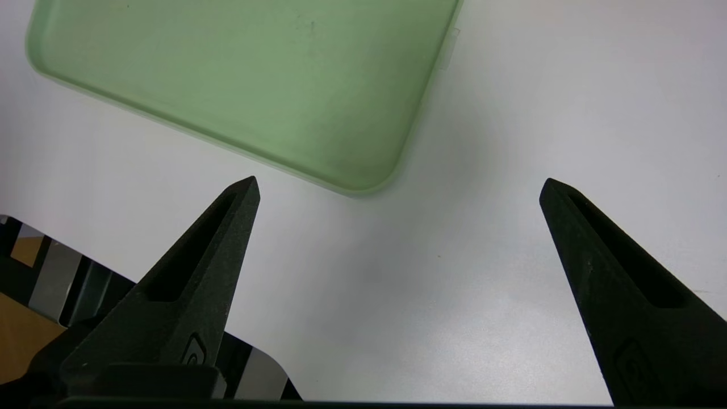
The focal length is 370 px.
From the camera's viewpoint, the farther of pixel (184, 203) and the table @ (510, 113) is pixel (184, 203).
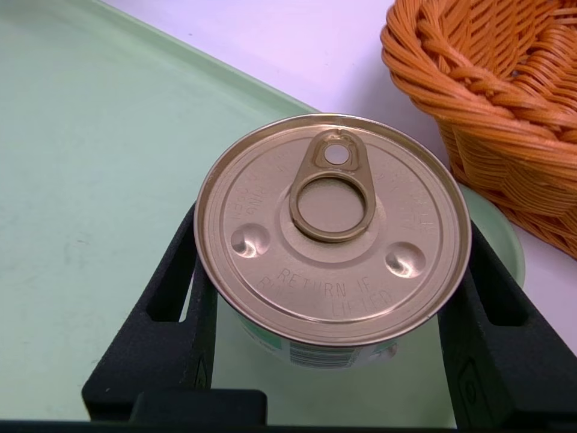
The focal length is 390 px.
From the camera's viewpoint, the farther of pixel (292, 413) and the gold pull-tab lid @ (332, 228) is pixel (292, 413).
